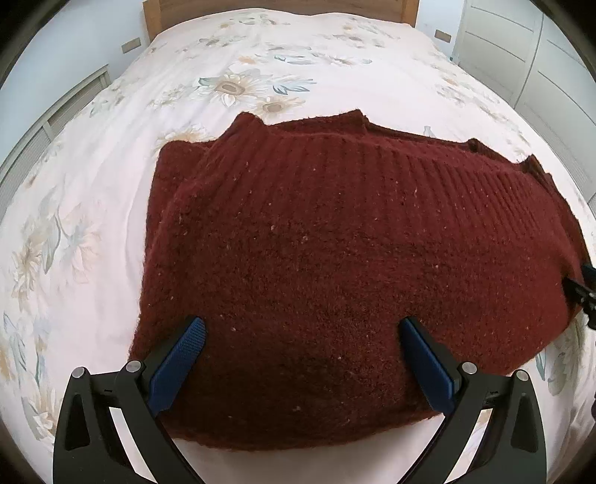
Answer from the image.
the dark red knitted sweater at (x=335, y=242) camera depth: 0.112 m
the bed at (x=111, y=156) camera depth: 0.198 m
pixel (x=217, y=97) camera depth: 0.255 m
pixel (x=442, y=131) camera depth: 0.225 m
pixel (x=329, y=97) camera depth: 0.245 m
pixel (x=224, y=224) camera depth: 0.113 m
